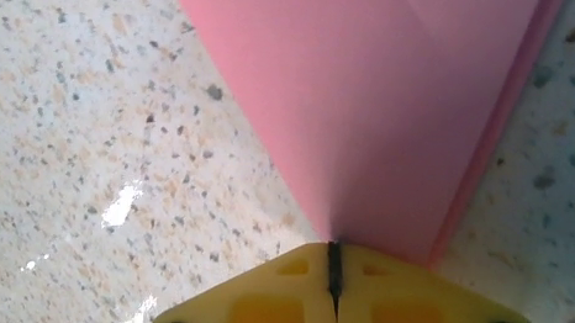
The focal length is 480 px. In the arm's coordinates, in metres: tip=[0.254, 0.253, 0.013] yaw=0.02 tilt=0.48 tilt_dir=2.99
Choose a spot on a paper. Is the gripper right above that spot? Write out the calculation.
Paper: pixel (391, 14)
Spot straight below the gripper: (350, 253)
Gap right in the image ≈ 0.008 m
Gap up in the image ≈ 0.050 m
Image right, in the arm's axes = (cos(yaw), sin(yaw)) = (cos(0.02), sin(0.02)) = (1.000, 0.020)
Image up, in the arm's axes = (-sin(yaw), cos(yaw)) = (-0.020, 1.000)
Move = gap right * image right + gap up * image up = 0.008 * (1.000, 0.020) + 0.050 * (-0.020, 1.000) = (0.007, 0.050) m
New position = tip + move = (0.254, 0.253) + (0.007, 0.050) = (0.261, 0.303) m
Distance to move = sqrt(0.007^2 + 0.050^2) = 0.050 m
Lined up (within 0.02 m)? 0.050 >= 0.02, so no
